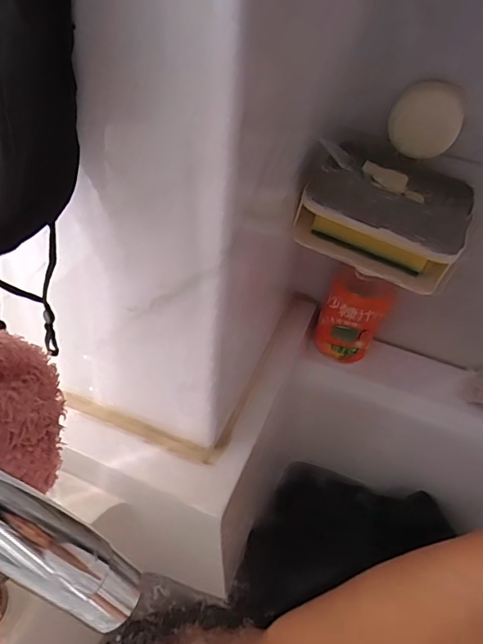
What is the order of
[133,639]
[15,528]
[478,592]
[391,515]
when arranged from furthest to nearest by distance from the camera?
[391,515]
[133,639]
[478,592]
[15,528]

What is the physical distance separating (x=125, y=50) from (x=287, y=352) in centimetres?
33.4

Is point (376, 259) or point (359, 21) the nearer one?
point (359, 21)

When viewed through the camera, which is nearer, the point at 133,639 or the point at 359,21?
the point at 359,21

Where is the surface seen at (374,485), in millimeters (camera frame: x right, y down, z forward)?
(163, 200, 592)

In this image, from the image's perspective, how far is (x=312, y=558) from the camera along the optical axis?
50.2 centimetres

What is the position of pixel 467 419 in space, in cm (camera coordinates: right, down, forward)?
(23.7, 10.3, 50.8)

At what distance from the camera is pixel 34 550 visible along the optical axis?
0.453ft

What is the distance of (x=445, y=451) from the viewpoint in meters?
0.523

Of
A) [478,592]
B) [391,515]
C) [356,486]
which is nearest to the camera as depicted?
[478,592]

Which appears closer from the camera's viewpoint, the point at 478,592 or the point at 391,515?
the point at 478,592

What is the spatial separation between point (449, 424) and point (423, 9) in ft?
1.253

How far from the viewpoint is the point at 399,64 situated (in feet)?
1.320

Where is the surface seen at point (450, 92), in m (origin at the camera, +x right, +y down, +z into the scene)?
(0.160, -0.175, 0.368)

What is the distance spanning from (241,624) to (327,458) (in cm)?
21.1

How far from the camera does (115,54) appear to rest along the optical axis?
299 millimetres

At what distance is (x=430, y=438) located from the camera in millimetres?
524

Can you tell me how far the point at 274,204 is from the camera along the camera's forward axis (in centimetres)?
40.5

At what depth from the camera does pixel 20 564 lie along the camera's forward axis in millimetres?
135

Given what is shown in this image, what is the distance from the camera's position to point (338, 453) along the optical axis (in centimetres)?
59.0

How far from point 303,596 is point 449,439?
221 millimetres

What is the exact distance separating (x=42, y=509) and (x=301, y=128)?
51.9 cm

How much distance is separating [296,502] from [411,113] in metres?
0.423
